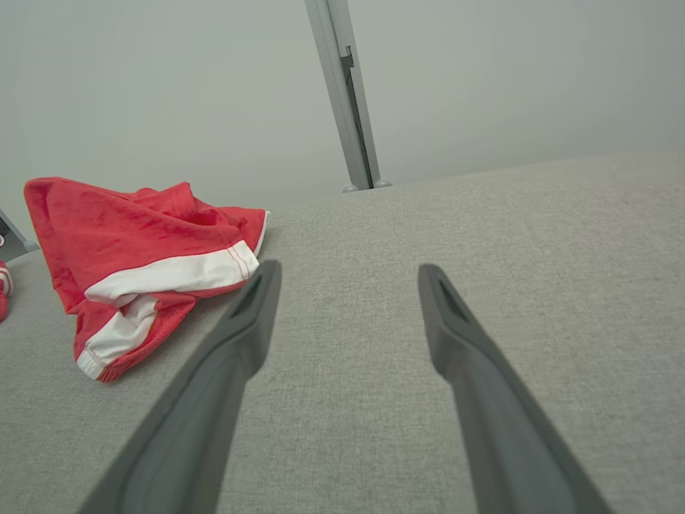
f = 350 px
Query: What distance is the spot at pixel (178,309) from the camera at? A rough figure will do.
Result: About 27 cm
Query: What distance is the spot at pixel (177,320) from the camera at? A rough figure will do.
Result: About 27 cm
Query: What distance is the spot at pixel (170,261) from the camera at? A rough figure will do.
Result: About 28 cm
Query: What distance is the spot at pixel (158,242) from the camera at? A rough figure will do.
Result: About 29 cm
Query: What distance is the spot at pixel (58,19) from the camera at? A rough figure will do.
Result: About 63 cm
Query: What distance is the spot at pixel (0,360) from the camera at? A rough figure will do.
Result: About 32 cm
